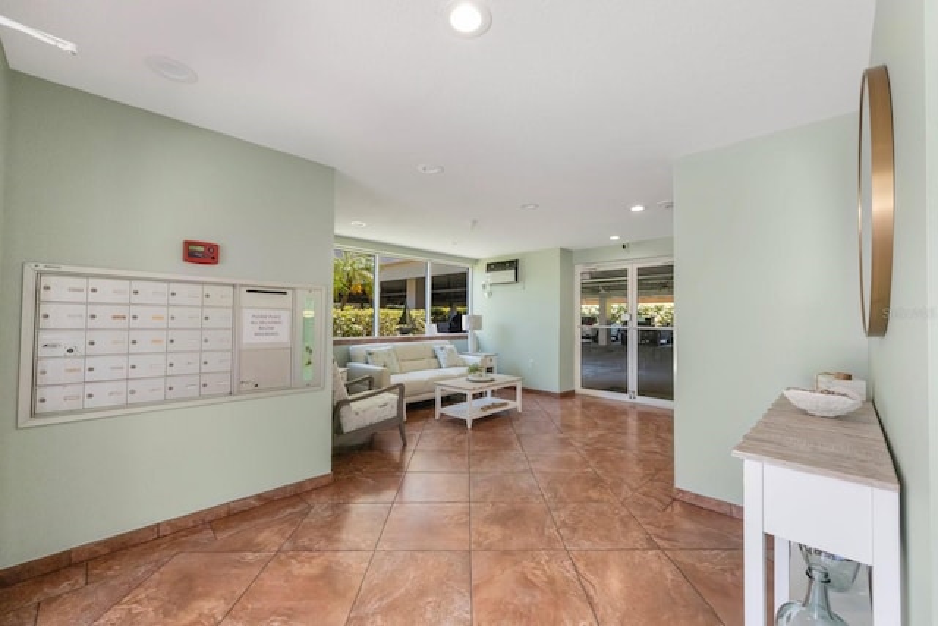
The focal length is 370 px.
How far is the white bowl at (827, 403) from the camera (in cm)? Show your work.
Opposite edges: (782, 393), (862, 404)
Real size ~ 29.6 cm
Size in the image = sqrt((862 - 782)**2 + (404 - 393)**2) = 81 px
Depth = focal length * real size / size in the image = 370 * 29.6 / 81 = 135.2 cm
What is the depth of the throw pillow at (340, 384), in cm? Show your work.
Opposite edges: (334, 360), (335, 404)
Real size ~ 39.1 cm
Size in the image = sqrt((335 - 334)**2 + (404 - 360)**2) = 44 px
Depth = focal length * real size / size in the image = 370 * 39.1 / 44 = 328.8 cm
